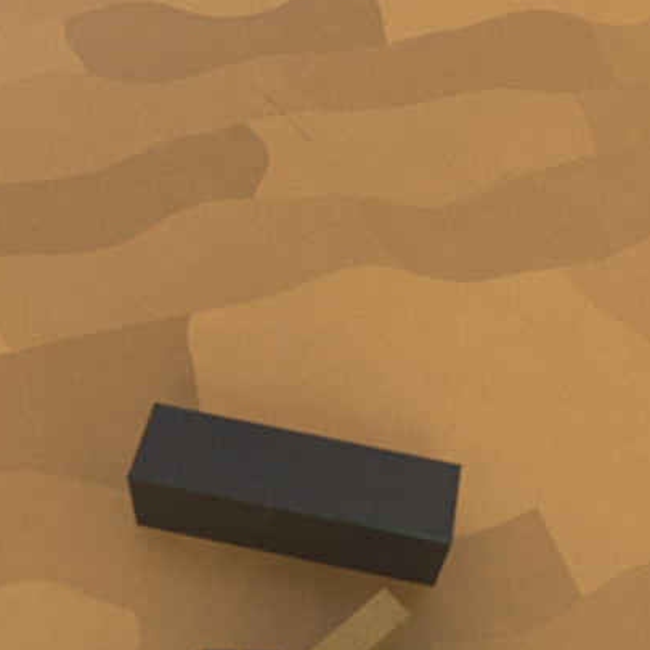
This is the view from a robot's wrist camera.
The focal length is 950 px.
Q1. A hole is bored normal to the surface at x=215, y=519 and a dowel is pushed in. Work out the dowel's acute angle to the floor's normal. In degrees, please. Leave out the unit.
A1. 90

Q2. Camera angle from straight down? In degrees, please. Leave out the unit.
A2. 38

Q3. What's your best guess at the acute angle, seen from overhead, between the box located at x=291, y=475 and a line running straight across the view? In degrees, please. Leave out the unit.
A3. 11

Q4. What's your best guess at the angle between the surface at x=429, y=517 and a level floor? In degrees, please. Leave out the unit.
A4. 0

